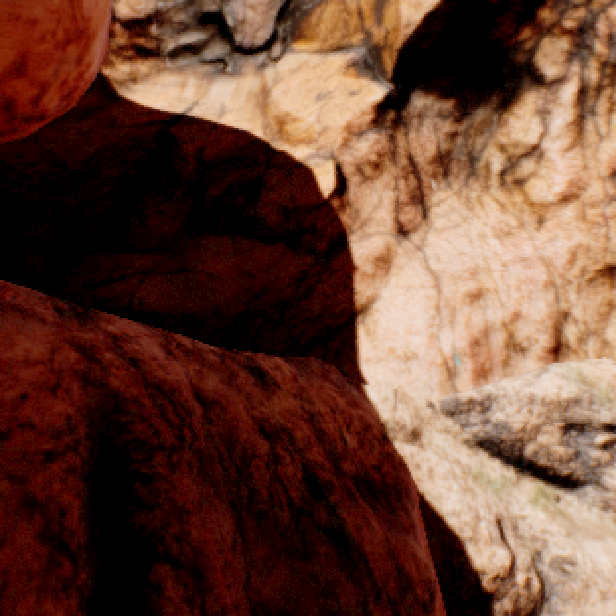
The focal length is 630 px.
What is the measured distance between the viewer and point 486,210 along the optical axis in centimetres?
1322

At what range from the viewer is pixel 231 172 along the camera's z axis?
466 inches

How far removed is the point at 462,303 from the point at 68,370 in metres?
7.91

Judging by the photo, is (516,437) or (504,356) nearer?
(516,437)

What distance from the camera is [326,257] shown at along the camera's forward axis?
34.7 feet

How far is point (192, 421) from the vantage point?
16.3 feet

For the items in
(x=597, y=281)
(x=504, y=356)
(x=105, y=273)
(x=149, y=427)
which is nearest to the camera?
(x=149, y=427)

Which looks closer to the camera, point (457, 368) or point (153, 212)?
point (457, 368)

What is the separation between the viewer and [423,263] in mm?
11673

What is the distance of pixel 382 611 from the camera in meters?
4.87

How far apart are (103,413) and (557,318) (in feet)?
31.2

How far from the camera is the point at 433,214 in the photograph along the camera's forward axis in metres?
12.9

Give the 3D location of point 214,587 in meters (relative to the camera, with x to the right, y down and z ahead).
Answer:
(-0.60, 1.75, 4.23)

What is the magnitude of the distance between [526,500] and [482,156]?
25.3 ft

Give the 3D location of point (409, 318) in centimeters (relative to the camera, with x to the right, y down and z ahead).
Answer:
(170, 13, 1074)

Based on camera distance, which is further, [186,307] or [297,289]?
[297,289]

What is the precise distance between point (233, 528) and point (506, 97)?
12.2 m

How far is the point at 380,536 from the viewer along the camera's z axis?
5.22m

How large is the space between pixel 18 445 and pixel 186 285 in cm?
590

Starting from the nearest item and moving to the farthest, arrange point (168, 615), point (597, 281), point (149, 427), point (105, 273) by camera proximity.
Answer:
1. point (168, 615)
2. point (149, 427)
3. point (105, 273)
4. point (597, 281)

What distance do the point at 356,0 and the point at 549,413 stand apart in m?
9.19

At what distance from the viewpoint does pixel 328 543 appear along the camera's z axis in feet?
16.5

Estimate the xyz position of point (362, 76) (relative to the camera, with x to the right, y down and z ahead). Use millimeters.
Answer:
(1129, -4873, 12765)
